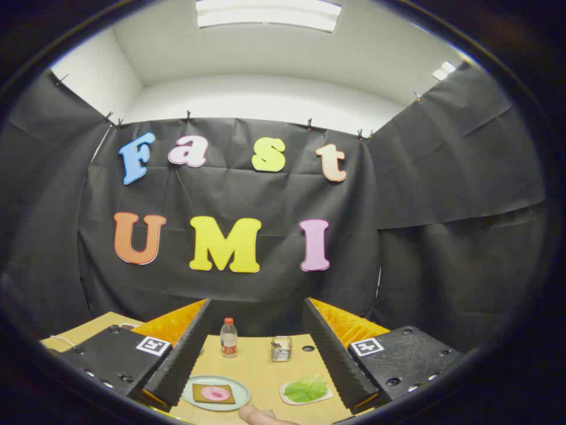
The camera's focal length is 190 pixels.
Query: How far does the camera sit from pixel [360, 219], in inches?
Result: 41.9 inches.
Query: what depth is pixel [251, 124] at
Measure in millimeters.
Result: 1119 millimeters.
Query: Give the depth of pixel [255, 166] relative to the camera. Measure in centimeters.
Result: 105.0 centimeters.
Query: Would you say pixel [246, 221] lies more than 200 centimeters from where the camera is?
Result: No.
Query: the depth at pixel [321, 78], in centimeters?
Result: 159.2 centimeters.
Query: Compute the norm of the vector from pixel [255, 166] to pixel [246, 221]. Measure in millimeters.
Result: 362 millimeters.
